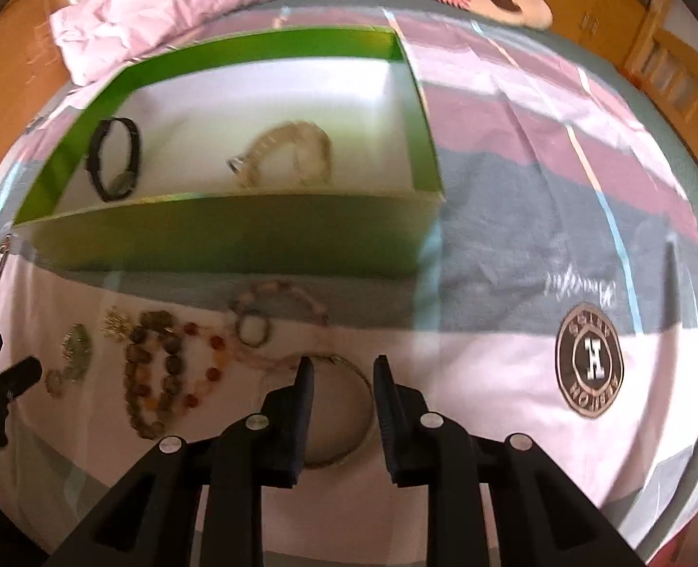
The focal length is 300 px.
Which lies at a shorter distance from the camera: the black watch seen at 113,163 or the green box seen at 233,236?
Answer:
green box
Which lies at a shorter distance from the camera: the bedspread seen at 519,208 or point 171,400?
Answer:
point 171,400
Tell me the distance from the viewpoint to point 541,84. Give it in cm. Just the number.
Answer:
31.4
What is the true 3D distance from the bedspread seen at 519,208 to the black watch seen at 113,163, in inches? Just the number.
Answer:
14.6
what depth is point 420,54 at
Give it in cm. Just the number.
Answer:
30.6
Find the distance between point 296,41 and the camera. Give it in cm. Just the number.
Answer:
19.4
